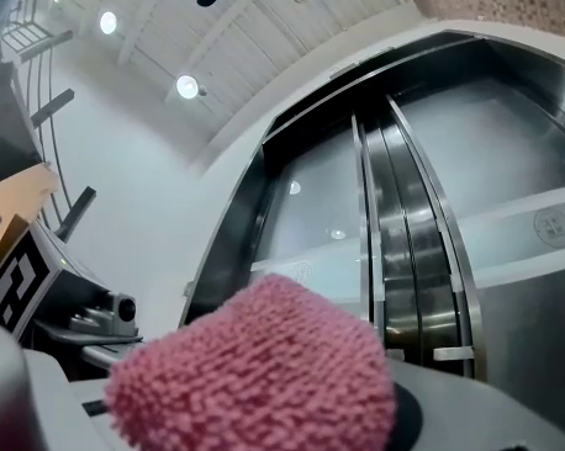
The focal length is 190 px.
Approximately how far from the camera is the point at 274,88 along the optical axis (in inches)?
133.69

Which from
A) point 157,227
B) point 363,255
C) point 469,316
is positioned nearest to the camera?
point 469,316

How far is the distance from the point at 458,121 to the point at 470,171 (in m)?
0.36

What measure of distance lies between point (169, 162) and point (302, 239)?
450.6cm

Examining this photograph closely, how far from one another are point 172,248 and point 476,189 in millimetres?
4057

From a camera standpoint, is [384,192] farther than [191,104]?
No

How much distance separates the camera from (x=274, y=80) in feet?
10.84

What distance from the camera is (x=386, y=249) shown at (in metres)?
0.52

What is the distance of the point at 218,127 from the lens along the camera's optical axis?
15.842 ft

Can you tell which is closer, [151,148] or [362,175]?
[362,175]

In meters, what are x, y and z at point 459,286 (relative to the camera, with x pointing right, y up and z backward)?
(0.432, -0.139, -0.319)

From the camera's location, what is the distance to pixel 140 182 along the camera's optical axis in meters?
3.48

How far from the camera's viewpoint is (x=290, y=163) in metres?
1.45

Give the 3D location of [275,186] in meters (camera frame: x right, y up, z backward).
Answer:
(-0.052, 0.287, -1.381)

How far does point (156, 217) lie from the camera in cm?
356.1

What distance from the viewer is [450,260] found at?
0.37m

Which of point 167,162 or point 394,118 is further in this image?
point 167,162

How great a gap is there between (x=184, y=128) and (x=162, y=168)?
4.471 feet

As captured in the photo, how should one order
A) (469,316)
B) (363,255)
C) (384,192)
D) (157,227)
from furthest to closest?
(157,227), (384,192), (363,255), (469,316)

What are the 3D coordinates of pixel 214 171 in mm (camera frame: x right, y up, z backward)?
(-1488, 1174, -3988)

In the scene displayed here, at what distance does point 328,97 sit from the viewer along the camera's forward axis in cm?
116.2

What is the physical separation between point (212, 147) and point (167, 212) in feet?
7.03

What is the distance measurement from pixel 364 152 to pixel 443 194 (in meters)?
0.51
